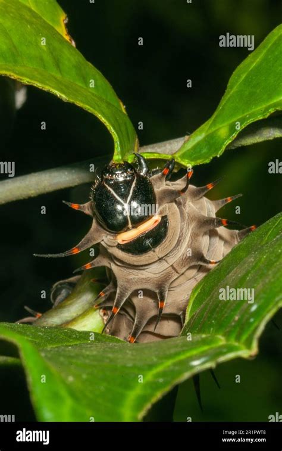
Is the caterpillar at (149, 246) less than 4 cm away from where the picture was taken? nope
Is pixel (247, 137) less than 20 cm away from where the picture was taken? yep
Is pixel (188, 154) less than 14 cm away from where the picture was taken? yep
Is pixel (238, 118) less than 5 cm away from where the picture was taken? nope
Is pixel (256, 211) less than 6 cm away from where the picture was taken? nope
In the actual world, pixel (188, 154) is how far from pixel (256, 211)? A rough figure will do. Around 1 in, point to point.
